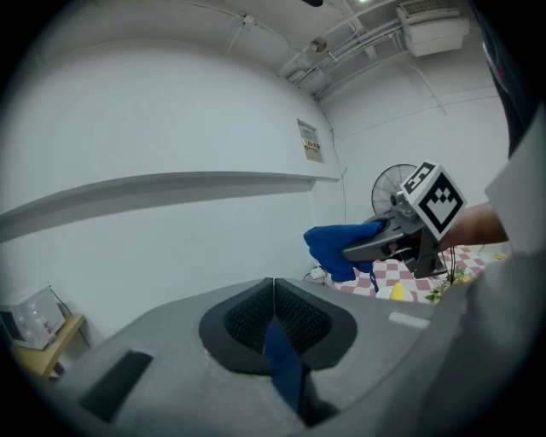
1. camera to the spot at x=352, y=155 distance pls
167 centimeters
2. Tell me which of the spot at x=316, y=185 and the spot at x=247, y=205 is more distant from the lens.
the spot at x=316, y=185
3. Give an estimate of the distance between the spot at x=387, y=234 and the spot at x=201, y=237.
91 centimeters
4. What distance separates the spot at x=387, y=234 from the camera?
14 centimeters
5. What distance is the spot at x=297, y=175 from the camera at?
124 centimeters
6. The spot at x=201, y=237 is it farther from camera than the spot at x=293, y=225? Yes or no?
no
